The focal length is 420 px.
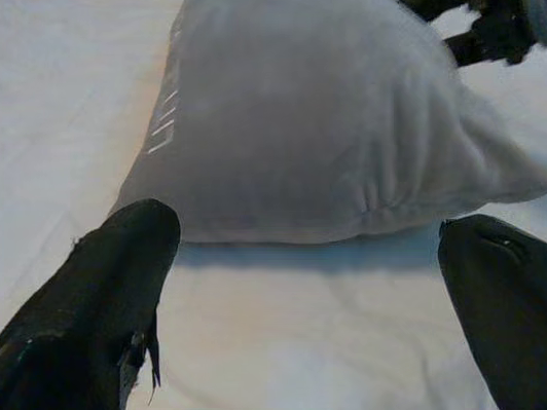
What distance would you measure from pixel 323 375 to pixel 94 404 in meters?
0.190

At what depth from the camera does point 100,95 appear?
43.3 cm

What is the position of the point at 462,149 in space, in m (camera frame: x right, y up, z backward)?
(0.101, 0.030, -0.226)

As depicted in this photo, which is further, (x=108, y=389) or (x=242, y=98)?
(x=242, y=98)

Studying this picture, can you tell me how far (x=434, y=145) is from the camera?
0.223 m

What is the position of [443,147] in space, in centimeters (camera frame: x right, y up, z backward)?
(9.1, 3.1, -22.5)

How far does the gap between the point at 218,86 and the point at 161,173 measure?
0.056 metres

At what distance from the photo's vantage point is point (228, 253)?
0.934 feet

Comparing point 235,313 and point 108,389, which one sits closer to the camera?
point 108,389

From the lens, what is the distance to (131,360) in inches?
2.88

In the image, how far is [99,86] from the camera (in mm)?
444

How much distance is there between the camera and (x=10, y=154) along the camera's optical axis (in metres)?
0.376

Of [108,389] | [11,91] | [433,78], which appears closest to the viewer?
[108,389]

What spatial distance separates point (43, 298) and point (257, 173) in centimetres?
16.6

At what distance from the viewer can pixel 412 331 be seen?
9.84 inches

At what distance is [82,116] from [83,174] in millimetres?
89

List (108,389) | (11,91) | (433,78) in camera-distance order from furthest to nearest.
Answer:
1. (11,91)
2. (433,78)
3. (108,389)

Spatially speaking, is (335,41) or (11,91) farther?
(11,91)

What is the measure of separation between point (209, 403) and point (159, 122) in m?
0.157

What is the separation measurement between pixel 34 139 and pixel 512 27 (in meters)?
0.399

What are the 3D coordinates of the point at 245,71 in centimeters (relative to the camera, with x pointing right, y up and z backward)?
(-1.6, 7.3, -22.7)

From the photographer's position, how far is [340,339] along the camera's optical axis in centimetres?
24.6

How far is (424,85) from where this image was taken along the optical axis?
218 millimetres
